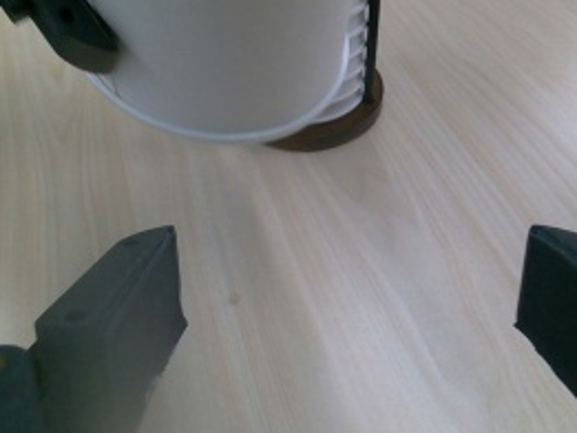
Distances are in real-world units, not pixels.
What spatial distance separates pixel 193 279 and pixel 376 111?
16.2cm

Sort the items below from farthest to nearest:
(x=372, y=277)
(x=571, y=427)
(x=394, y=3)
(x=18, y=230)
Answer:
(x=394, y=3) > (x=18, y=230) > (x=372, y=277) > (x=571, y=427)

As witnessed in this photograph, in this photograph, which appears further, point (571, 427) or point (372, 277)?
point (372, 277)

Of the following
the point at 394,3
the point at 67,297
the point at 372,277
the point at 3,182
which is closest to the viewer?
the point at 67,297

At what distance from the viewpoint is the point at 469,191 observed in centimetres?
28.5

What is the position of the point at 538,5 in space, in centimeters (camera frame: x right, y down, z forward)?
(21.1, -17.9, 39.9)

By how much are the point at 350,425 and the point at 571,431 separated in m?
0.095

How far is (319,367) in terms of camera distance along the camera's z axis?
0.227 metres

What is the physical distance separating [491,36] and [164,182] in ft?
0.913

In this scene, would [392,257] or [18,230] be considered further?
[18,230]

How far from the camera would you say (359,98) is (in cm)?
31.5

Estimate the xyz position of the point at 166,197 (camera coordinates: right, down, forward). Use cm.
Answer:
(-7.5, -1.2, 30.3)

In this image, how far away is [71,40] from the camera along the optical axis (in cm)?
12.0

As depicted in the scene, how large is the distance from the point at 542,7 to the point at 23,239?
431mm

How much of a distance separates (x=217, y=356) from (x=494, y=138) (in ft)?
0.724

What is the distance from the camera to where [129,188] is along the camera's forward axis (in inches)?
12.20

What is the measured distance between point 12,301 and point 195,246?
4.02 inches

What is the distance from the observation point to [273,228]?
28.0cm

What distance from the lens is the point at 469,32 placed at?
0.385 metres

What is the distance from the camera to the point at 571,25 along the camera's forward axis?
378mm

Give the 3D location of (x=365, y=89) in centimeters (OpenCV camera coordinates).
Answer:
(5.1, -8.3, 31.4)

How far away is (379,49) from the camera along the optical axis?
380mm

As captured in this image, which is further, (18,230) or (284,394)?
(18,230)
